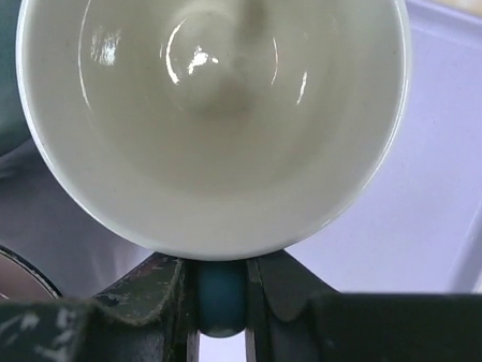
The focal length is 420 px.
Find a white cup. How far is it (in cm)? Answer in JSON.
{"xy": [214, 52], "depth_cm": 13.6}
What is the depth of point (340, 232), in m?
0.209
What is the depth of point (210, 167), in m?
0.120
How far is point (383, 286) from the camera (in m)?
0.218
